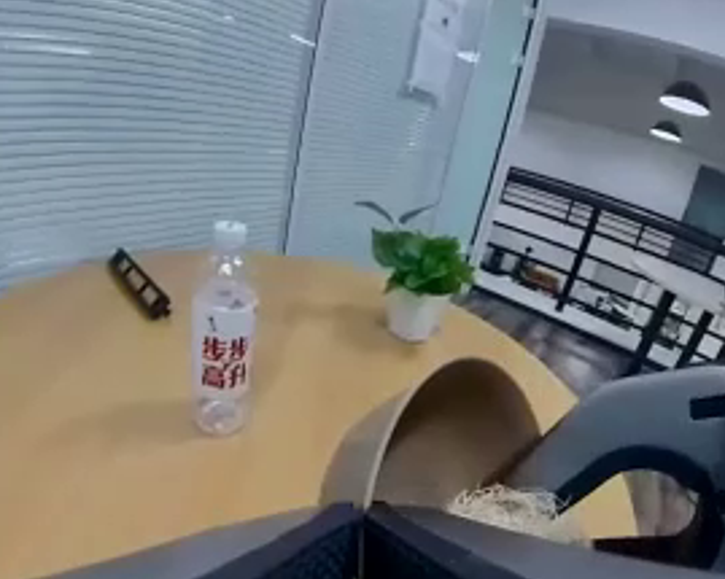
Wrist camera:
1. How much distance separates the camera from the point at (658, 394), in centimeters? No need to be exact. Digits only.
11
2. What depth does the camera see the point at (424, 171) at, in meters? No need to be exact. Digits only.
1.88
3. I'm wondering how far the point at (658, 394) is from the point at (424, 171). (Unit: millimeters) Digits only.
1885
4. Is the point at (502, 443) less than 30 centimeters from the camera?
yes
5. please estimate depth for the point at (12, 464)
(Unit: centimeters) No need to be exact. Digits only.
30
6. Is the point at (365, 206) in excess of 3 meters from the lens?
no
